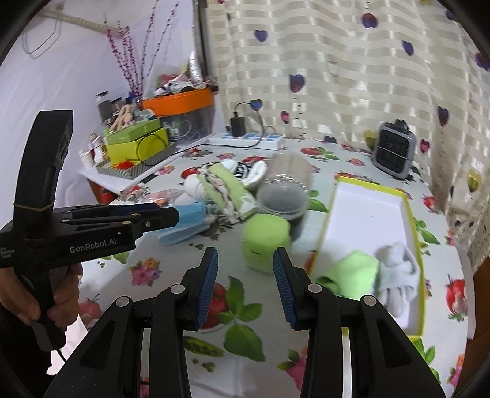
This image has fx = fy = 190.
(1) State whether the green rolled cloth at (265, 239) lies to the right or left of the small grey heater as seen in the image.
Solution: Left.
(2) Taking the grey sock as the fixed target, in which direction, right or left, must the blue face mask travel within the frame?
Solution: Right.
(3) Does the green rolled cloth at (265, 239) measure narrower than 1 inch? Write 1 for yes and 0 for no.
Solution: 0
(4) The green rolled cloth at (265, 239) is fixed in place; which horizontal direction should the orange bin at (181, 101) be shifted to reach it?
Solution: Right.
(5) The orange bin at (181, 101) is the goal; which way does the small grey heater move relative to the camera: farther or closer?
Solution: Farther.
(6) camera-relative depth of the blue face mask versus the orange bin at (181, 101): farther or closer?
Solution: Closer.
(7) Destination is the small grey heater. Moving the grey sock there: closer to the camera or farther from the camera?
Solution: Farther.
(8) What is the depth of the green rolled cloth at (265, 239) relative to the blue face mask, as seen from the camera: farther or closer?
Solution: Closer.
